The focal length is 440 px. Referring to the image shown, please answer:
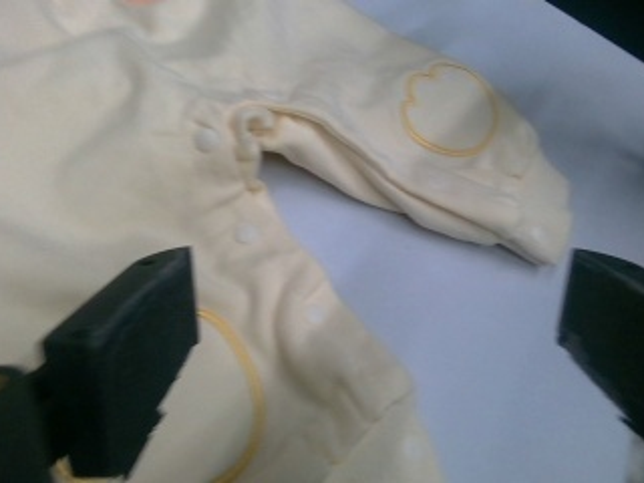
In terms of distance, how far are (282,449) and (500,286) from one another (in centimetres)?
13.5

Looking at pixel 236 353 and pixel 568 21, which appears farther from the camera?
pixel 568 21

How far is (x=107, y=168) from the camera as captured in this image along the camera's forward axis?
16.9cm

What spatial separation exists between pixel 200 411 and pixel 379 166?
0.13 m

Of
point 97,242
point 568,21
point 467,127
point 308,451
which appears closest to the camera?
point 308,451

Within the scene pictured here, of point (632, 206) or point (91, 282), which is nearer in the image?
point (91, 282)

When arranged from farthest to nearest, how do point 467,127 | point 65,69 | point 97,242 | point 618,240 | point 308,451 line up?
point 618,240, point 467,127, point 65,69, point 97,242, point 308,451

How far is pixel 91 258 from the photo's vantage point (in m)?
0.16

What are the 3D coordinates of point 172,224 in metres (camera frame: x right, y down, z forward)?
(-0.058, -0.007, 0.171)

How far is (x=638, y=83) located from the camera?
40.1cm

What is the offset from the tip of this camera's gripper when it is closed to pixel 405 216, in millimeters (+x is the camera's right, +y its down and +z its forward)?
(29, -21, 112)

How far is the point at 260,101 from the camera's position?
0.622ft

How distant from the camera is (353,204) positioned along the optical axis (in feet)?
0.72

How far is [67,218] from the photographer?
16.2cm

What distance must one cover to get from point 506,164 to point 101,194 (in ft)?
0.65

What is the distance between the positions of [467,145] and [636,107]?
0.822ft

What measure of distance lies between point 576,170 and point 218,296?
0.26 m

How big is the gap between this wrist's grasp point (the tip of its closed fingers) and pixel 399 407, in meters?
0.06

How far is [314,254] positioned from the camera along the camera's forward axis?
196 millimetres

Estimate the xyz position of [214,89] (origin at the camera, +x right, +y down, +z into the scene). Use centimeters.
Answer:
(-4.8, -6.8, 19.6)

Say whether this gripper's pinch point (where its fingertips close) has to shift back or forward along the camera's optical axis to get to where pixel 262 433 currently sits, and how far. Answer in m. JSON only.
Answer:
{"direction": "forward", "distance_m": 0.032}

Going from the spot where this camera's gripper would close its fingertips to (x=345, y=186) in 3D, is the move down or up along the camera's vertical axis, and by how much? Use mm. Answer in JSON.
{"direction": "up", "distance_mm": 34}

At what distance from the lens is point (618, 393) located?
0.245 feet

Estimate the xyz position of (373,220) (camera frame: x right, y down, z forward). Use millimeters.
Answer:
(26, -10, 217)

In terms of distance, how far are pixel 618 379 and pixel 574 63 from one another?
15.73 inches

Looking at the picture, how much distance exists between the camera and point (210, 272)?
0.542 feet

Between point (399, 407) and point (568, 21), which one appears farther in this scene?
point (568, 21)
